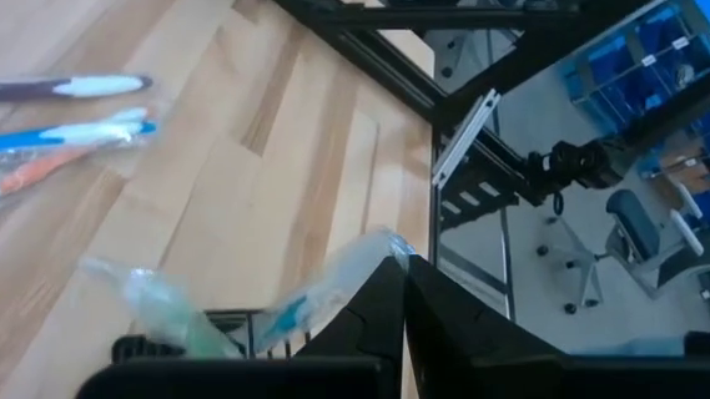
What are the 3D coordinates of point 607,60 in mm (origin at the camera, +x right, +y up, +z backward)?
(2604, 1436, -4029)

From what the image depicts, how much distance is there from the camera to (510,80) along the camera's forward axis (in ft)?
1.731

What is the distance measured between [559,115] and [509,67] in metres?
3.906

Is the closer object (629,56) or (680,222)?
(680,222)

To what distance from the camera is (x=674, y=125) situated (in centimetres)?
56.3

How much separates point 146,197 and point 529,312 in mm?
2260

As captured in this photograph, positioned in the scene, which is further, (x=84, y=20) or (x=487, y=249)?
(x=487, y=249)

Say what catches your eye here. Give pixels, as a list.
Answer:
- wrapped toothbrush (322, 288)

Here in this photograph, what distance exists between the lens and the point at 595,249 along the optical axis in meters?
2.937

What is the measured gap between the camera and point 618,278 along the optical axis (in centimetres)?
319.6

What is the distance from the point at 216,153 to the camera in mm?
354

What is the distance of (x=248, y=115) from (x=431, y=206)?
26.2 cm

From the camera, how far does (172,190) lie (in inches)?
12.46

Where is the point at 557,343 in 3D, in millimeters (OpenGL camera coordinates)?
(1140, -812, -2235)

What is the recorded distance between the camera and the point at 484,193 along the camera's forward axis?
70.6 cm

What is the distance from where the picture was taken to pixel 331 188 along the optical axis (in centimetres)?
42.6

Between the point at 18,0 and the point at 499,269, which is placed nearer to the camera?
the point at 18,0

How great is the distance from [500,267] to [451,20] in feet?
6.285
